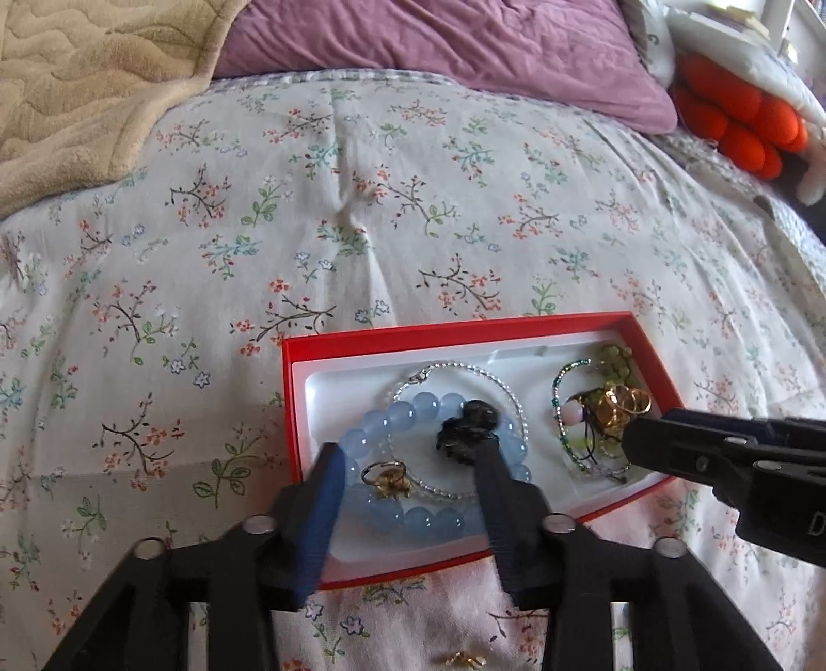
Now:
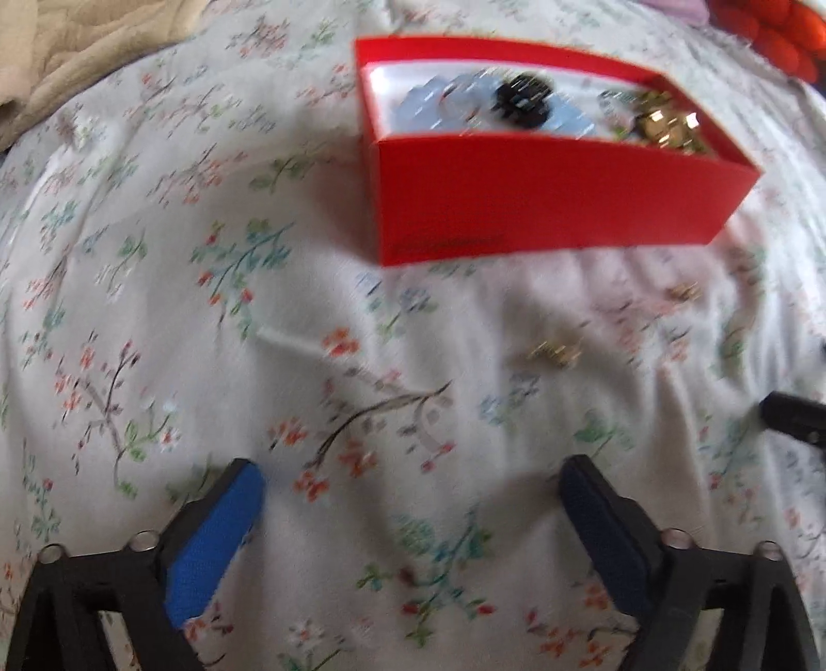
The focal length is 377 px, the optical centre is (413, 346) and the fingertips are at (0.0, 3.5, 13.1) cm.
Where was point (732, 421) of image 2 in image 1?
out of view
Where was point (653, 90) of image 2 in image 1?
[614, 342]
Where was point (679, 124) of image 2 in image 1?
[632, 404]
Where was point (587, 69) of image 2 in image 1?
[545, 333]
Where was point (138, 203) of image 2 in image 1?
[86, 457]
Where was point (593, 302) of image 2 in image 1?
[505, 610]
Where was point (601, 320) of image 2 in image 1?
[509, 628]
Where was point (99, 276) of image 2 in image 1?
[65, 531]
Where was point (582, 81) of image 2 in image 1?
[538, 348]
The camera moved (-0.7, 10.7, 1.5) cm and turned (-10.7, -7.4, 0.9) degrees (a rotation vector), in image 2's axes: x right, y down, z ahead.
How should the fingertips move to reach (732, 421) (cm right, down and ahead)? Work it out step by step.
In image 1: out of view, so can't triangulate
Depth ≈ 11.1 cm
Right of the camera ≈ 13.1 cm
Down from the camera ≈ 3.1 cm
Offset = (right, down, depth) - fingertips = (13.1, 3.1, 11.1) - (0.0, 3.5, 13.1) = (13.1, -0.4, -2.0) cm
Between the fingers? no
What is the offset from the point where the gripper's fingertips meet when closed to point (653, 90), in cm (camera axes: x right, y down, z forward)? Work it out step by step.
In image 1: (614, 342)
Lens distortion: too large to triangulate
Depth ≈ 14.4 cm
Right of the camera ≈ 13.6 cm
Down from the camera ≈ -14.6 cm
Offset = (right, down, depth) - fingertips = (13.6, -14.6, 14.4) - (0.0, 3.5, 13.1) = (13.6, -18.1, 1.3) cm
Between the fingers? no
